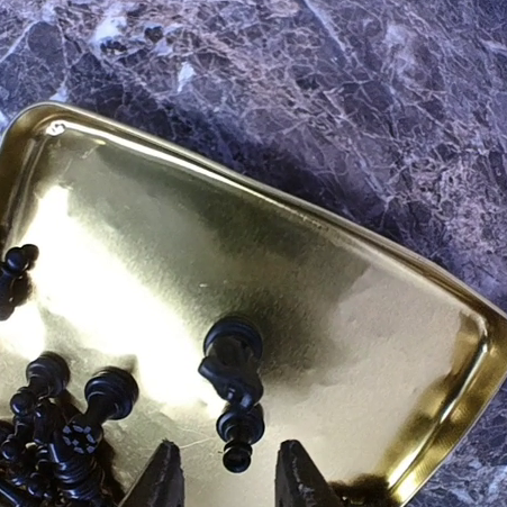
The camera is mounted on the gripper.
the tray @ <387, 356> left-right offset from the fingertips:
right 5.1 cm
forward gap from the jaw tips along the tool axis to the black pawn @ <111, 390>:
2.5 cm
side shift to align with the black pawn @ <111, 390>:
left 3.8 cm
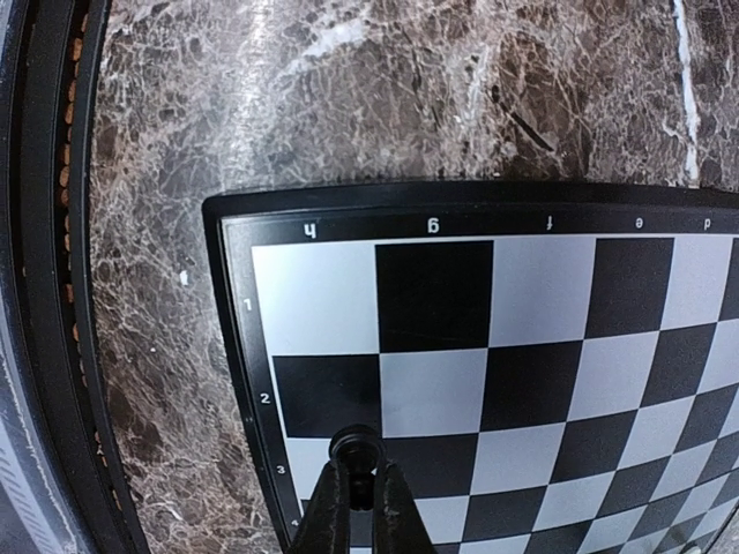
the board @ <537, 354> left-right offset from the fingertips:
right 5.3 cm
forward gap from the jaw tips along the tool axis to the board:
2.7 cm
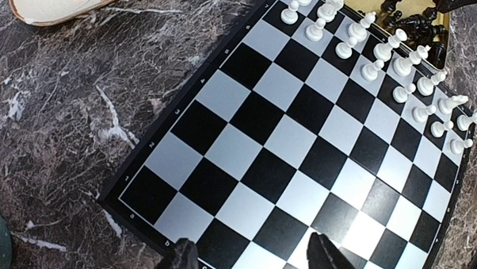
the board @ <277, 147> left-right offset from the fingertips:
right 2.0 cm
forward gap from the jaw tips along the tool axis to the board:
11.0 cm
